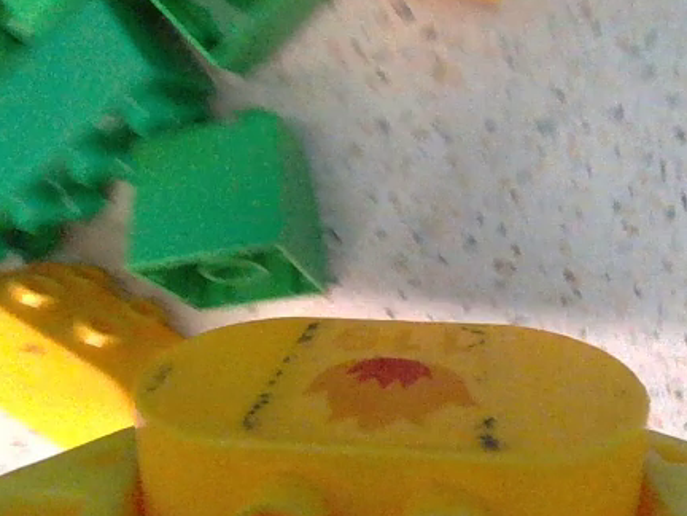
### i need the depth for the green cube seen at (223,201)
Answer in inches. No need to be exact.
around 5in

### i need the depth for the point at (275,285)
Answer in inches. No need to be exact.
around 5in

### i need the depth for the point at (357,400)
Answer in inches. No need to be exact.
around 3in

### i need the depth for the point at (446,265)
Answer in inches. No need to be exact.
around 5in

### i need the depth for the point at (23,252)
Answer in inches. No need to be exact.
around 6in

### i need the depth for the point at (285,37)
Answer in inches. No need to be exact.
around 5in

